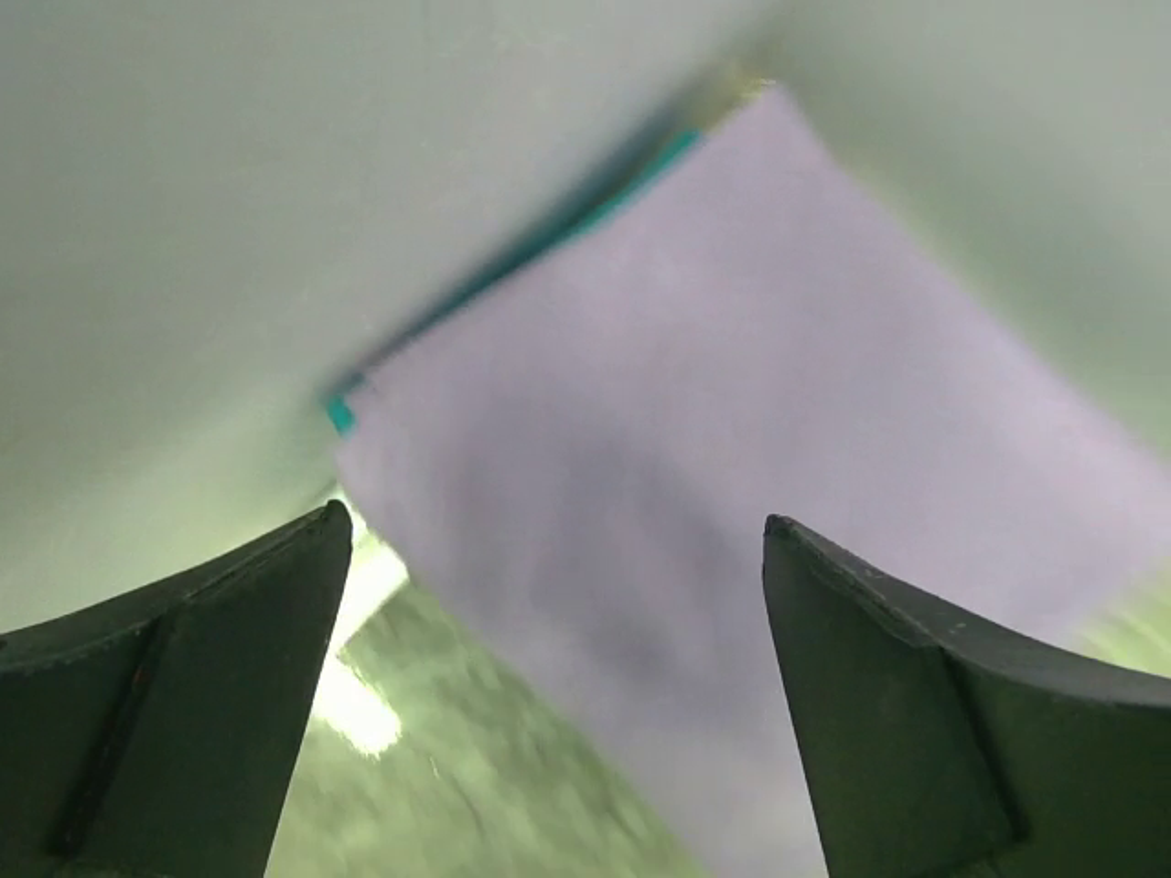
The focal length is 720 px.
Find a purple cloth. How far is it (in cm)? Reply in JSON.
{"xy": [745, 352], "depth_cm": 24.8}
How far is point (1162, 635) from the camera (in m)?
0.329
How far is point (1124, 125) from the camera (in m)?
0.213
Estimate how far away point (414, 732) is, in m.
0.302
